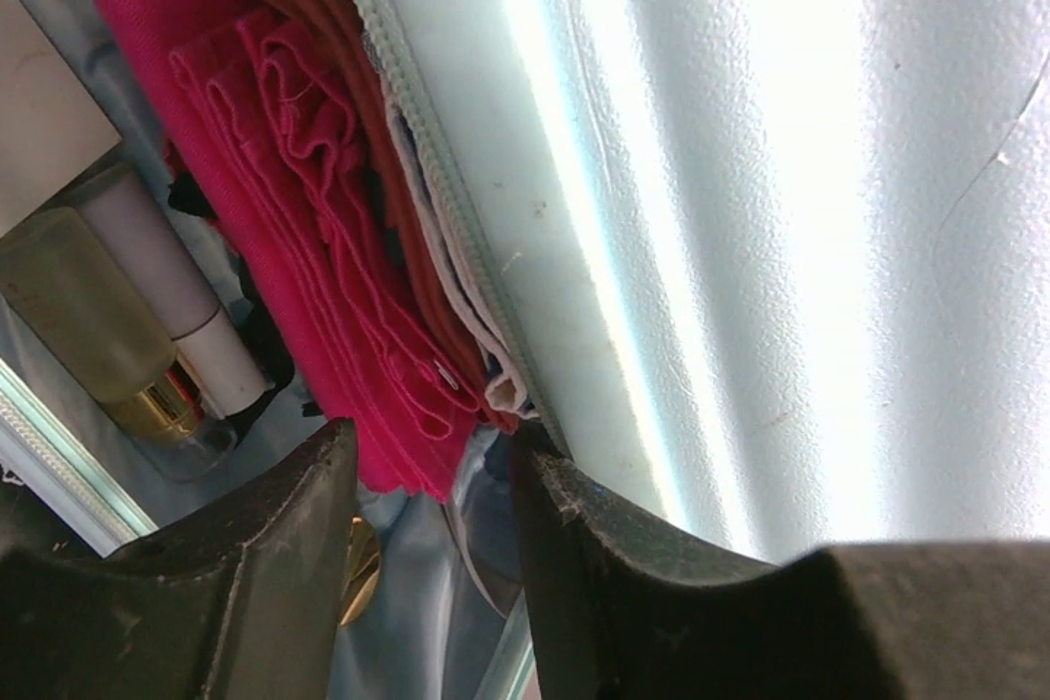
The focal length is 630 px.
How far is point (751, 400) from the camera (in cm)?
14.4
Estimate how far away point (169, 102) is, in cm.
21.0
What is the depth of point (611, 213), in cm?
12.0
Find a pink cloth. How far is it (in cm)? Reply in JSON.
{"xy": [244, 86], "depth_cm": 21.5}
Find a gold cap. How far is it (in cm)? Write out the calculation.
Location: (158, 414)
Edge pixels: (127, 431), (197, 389)
Span in the image = √((197 - 127)² + (431 - 389)²) = 82 px
True span ≈ 3.2 cm
Distance from the camera = focal length · true span / span in the image = 630 · 3.2 / 82 = 24.6 cm
